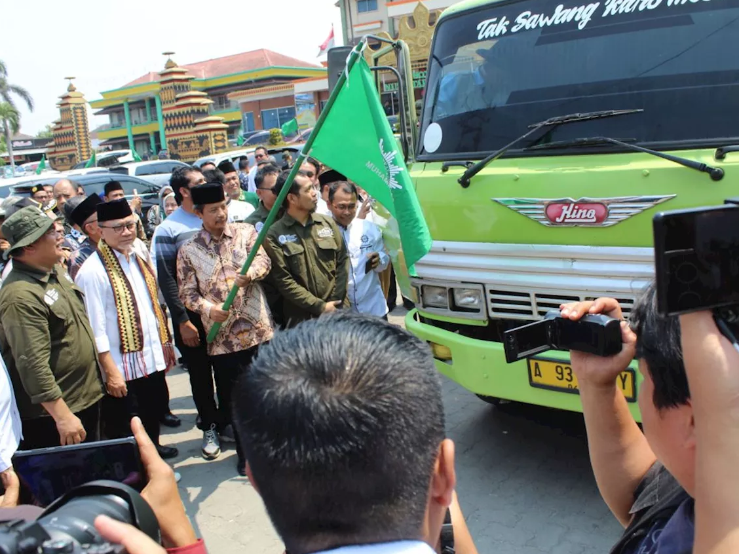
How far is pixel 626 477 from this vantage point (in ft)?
5.27

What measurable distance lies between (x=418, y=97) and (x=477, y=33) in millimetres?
700

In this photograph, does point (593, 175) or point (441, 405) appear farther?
point (593, 175)

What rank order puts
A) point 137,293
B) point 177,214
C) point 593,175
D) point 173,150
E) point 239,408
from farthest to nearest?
point 173,150 → point 177,214 → point 137,293 → point 593,175 → point 239,408

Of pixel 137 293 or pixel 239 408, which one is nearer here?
pixel 239 408

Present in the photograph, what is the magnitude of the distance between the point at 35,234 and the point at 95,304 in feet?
2.08

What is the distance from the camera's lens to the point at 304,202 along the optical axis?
13.7 ft

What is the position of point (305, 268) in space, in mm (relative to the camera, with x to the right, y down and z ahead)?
(-400, -55, 4246)

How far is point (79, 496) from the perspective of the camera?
100 cm

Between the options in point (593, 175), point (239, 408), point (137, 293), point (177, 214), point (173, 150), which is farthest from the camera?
point (173, 150)

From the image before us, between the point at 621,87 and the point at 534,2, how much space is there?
2.74 ft

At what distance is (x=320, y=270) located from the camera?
4304 mm

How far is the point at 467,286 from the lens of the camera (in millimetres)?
3558

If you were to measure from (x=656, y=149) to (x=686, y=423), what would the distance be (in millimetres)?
2366

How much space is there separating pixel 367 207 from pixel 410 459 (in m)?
5.05

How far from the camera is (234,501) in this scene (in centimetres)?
397

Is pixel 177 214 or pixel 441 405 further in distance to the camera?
pixel 177 214

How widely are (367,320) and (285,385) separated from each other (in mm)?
209

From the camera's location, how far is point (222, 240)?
4.13m

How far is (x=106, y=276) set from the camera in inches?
151

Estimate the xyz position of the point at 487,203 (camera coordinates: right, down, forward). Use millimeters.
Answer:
(598, -372, 3414)

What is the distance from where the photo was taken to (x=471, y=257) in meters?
3.53

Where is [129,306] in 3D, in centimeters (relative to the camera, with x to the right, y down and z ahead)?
(-138, 17, 391)
